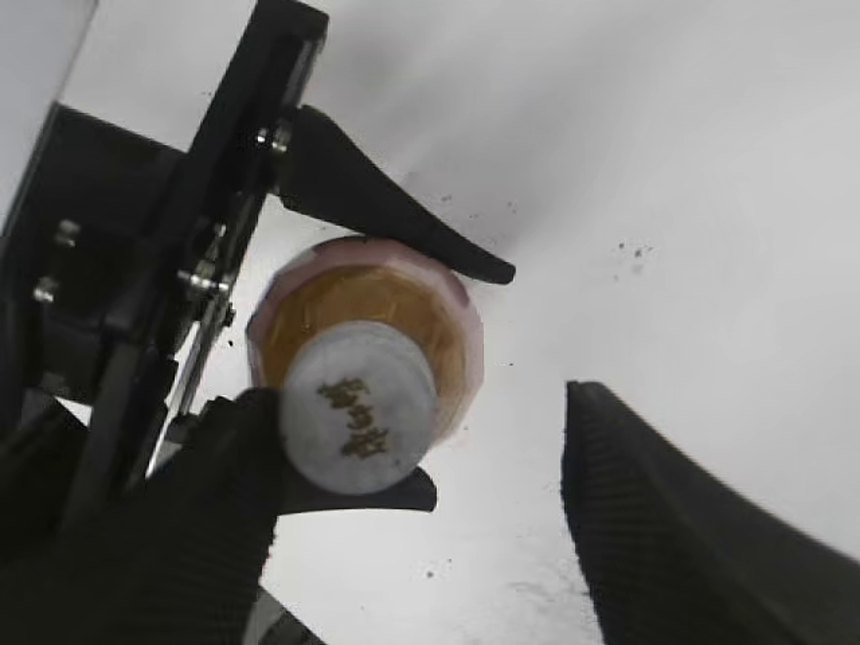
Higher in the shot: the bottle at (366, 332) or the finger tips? the bottle at (366, 332)
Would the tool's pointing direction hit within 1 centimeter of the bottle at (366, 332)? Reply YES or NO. NO
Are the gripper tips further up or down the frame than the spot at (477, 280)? down
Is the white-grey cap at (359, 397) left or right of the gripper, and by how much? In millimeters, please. left: 12 millimeters
